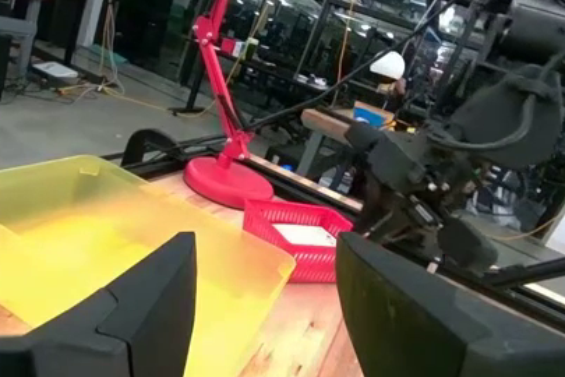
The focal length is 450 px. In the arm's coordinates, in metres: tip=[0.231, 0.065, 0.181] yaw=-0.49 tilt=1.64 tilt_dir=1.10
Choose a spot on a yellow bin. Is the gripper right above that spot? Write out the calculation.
Yellow bin: pixel (52, 224)
Spot straight below the gripper: below the image
Gap right in the image ≈ -0.133 m
Gap up in the image ≈ 0.315 m
Image right, in the arm's axes = (cos(yaw), sin(yaw)) = (cos(-0.49), sin(-0.49)) = (0.882, -0.471)
Image up, in the arm's axes = (-sin(yaw), cos(yaw)) = (0.471, 0.882)
Move = gap right * image right + gap up * image up = -0.133 * (0.882, -0.471) + 0.315 * (0.471, 0.882) = (0.031, 0.340) m
Goal = tip + move = (0.231, 0.065) + (0.031, 0.340) = (0.262, 0.405) m
Length of the move = sqrt(0.031^2 + 0.340^2) = 0.341 m
Lined up (within 0.02 m)? 0.341 >= 0.02, so no
